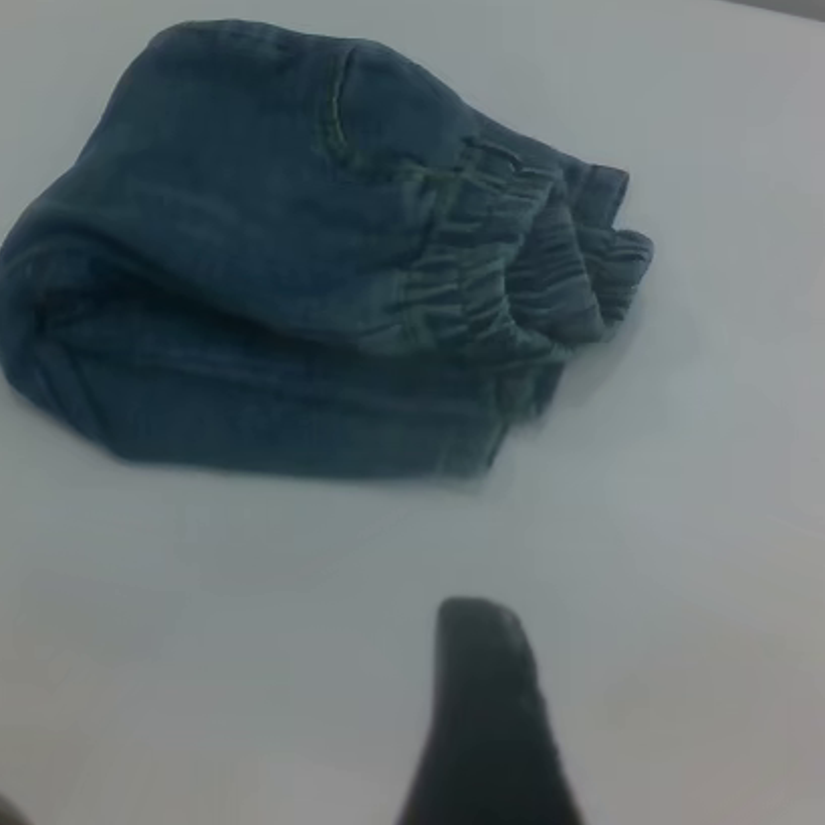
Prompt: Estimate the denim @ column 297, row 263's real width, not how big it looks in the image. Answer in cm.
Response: 24 cm.

